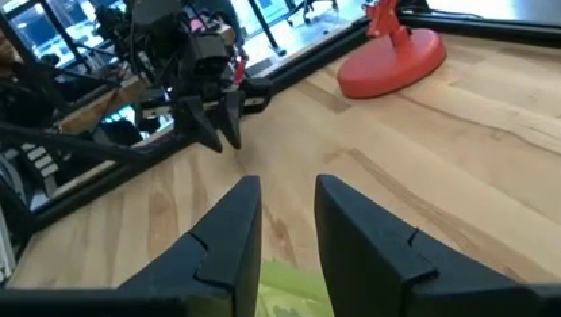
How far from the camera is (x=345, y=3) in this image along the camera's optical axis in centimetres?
424.0

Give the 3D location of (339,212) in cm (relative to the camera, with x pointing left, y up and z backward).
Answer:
(-1.1, -1.0, -8.6)

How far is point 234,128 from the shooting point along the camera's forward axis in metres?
0.547

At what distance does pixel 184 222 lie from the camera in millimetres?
524

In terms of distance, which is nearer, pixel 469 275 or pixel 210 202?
pixel 469 275

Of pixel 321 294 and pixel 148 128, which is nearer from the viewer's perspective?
pixel 321 294

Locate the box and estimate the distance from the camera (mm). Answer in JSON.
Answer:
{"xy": [285, 314], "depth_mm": 319}

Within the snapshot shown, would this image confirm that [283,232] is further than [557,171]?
Yes

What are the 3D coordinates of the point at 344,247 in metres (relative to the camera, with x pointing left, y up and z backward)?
(-0.012, -0.017, -0.085)

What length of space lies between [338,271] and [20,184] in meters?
0.814

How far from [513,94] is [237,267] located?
0.451 meters

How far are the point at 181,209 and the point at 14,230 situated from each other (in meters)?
0.352

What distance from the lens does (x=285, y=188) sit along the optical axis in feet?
1.599

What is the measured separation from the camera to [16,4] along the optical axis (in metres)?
3.192

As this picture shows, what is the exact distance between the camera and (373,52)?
2.100ft

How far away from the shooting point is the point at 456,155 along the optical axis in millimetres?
402

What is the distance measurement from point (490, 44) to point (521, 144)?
231 mm

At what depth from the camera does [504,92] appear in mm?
450
